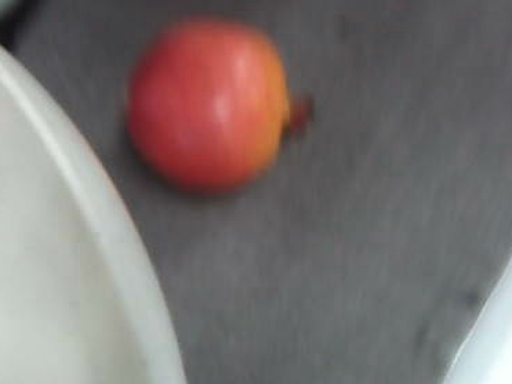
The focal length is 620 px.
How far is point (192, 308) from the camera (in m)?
0.33
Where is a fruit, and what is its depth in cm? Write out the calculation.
Location: (210, 113)
Edge pixels: (150, 164), (271, 43)
Size in the image = sqrt((271 - 150)**2 + (164 - 43)**2) = 171 px
Real size ~ 7.9 cm
Distance from the camera = focal length * real size / size in the image = 620 * 7.9 / 171 = 28.6 cm
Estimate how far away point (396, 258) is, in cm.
31.8
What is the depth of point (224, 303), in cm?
33.0
